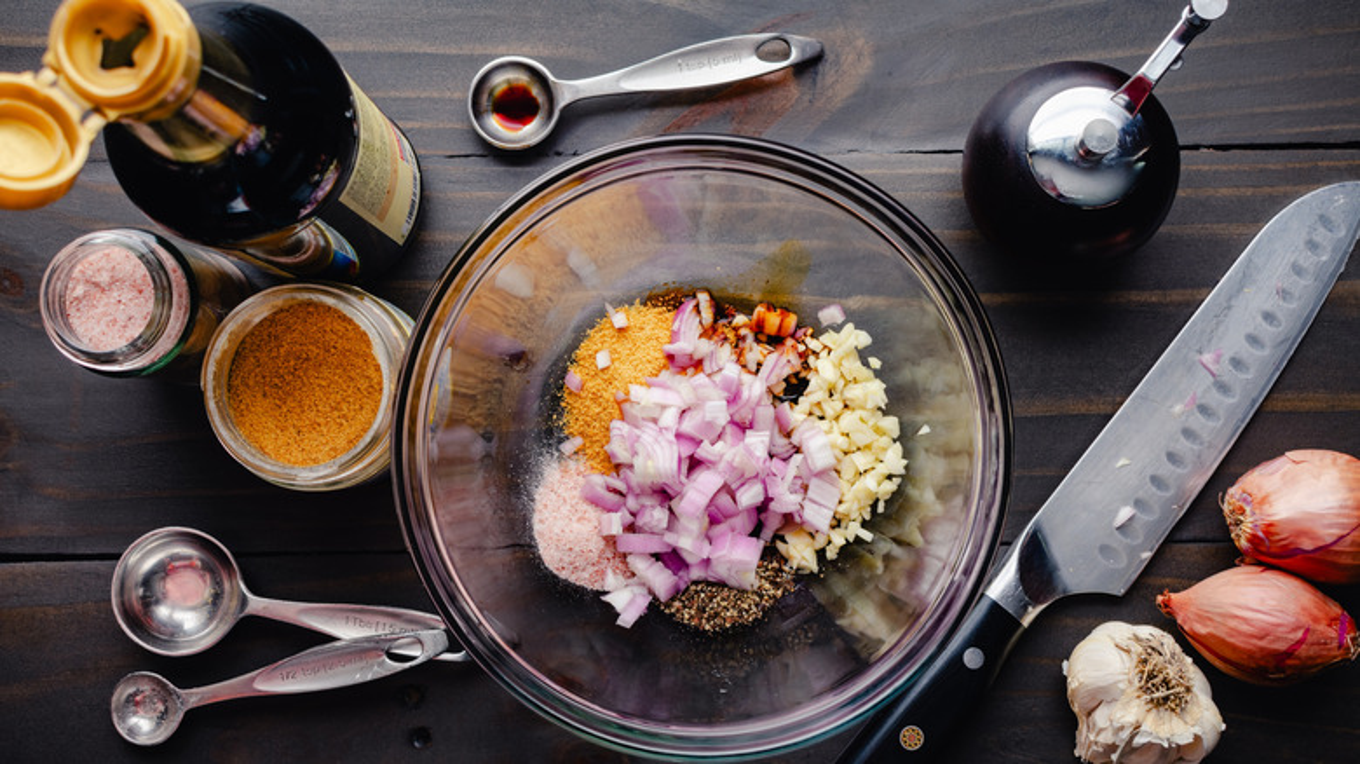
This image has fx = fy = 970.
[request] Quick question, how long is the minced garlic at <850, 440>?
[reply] 8.9 centimetres
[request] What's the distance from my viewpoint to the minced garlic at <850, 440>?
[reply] 36.8 centimetres
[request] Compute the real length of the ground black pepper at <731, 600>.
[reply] 5.1 centimetres
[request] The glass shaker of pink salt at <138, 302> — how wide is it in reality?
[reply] 5.2 centimetres
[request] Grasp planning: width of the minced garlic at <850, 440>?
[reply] 4.1 centimetres
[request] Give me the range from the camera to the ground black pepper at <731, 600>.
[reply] 37.3 centimetres
